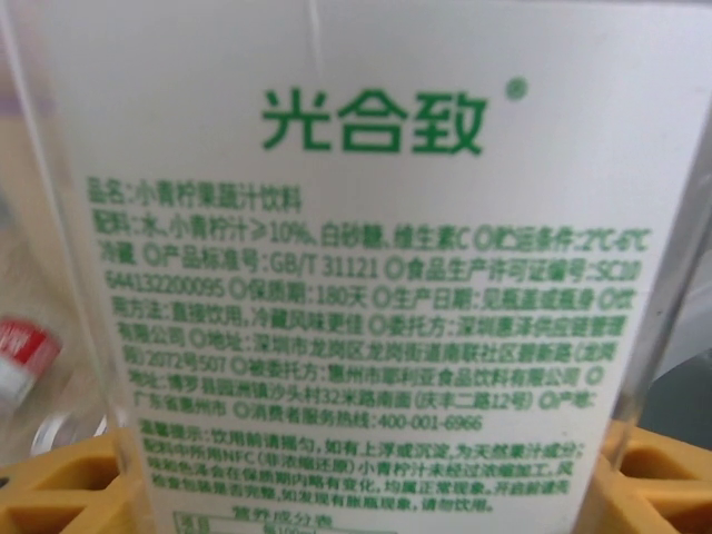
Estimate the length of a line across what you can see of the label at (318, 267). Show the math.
True span: about 6.8 cm
Endpoints: (75, 267), (658, 267)
Span in the image = 658 - 75 = 583 px
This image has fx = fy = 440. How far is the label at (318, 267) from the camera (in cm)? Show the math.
Depth = focal length * true span / span in the image = 440 * 6.8 / 583 = 5.1 cm
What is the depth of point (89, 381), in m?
0.45
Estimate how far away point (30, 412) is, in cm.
41.8
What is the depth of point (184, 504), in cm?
5.9
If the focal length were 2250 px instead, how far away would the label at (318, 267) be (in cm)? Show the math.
Depth = focal length * true span / span in the image = 2250 * 6.8 / 583 = 26.2 cm
